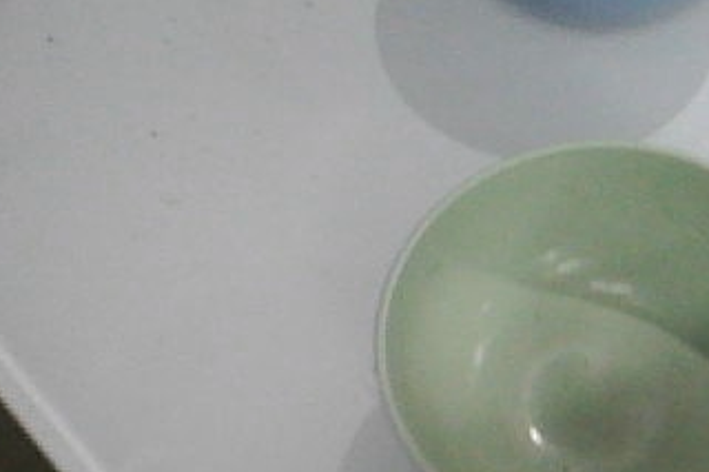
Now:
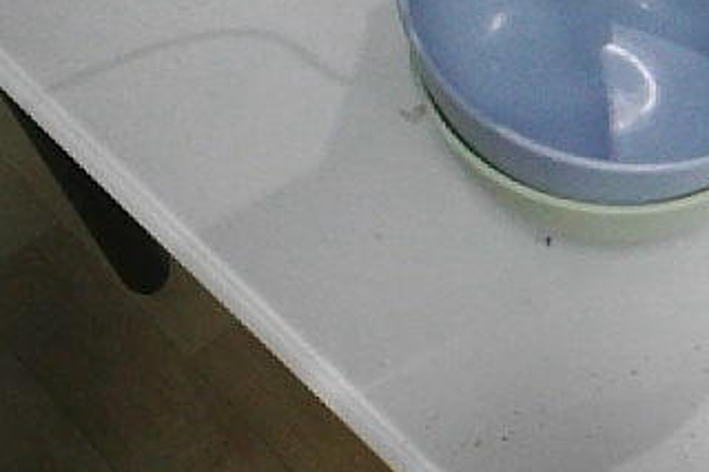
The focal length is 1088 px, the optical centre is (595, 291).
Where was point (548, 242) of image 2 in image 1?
out of view
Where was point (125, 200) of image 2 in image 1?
[63, 466]
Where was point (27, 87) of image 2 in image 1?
out of view
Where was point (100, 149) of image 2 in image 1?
[42, 400]
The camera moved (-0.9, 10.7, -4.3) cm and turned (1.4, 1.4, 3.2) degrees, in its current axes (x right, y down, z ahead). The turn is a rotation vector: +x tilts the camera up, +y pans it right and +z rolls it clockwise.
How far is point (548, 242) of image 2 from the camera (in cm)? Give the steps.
In image 1: out of view, so can't triangulate
Estimated depth ≈ 38.9 cm
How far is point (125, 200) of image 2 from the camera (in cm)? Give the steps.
In image 1: (63, 466)
Lens distortion: small
Corrected for the turn = (63, 466) rotated by (-1.4, -1.4, -3.2) degrees = (39, 526)
Shift in y = 526 - 200 = 326 px
Pixels from centre = 526 - 291 = 235 px
Depth = (focal length · move down - pixels from centre · move ahead) / shift = (1088 · 10.7 - 235 · (-4.3)) / 326 = (11641.6 - (-1010.5)) / 326 = 12652.1 / 326 = 38.8 cm
